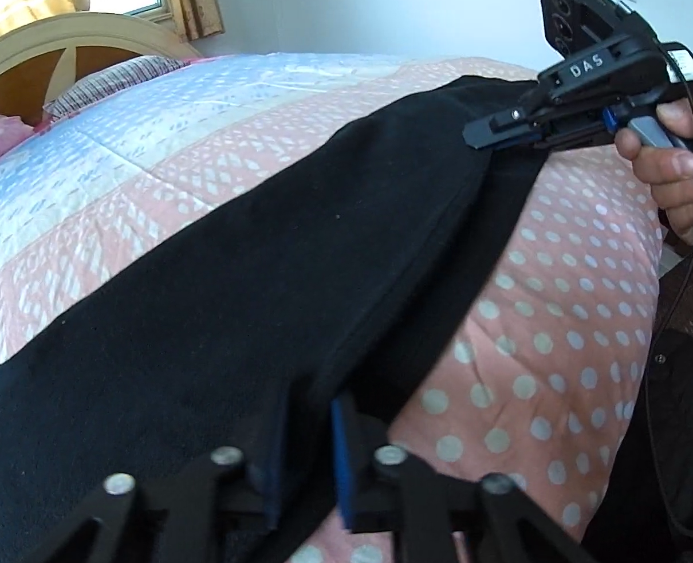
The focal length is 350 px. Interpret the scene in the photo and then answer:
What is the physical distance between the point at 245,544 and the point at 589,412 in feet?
0.469

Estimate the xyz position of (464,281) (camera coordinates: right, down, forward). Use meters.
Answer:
(0.057, 0.000, 0.163)

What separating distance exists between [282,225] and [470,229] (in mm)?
106

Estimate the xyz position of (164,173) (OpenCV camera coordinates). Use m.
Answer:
(-0.177, -0.110, 0.302)

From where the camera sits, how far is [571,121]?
0.186 metres

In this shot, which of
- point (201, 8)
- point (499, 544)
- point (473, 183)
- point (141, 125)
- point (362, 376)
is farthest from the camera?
point (201, 8)

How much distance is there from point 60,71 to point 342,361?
1872 mm

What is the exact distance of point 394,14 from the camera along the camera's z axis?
4.528ft

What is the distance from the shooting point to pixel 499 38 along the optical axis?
115.0cm

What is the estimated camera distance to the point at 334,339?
135 mm

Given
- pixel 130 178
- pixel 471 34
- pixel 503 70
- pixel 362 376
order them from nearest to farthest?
pixel 362 376, pixel 130 178, pixel 503 70, pixel 471 34

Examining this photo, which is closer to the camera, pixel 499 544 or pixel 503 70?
pixel 499 544

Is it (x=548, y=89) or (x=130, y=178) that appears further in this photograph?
(x=130, y=178)

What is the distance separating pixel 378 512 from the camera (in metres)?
0.061

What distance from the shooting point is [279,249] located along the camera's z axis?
0.175 metres

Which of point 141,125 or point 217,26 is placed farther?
point 217,26

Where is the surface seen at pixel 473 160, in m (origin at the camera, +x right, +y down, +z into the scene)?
(0.091, -0.086, 0.227)

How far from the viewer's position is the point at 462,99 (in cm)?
30.8

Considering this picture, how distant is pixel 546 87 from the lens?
151mm

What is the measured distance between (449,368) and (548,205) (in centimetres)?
15.7

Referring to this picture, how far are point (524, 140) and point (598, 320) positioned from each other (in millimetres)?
121

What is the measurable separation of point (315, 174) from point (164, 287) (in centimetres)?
12.0

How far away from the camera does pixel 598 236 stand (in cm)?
19.9
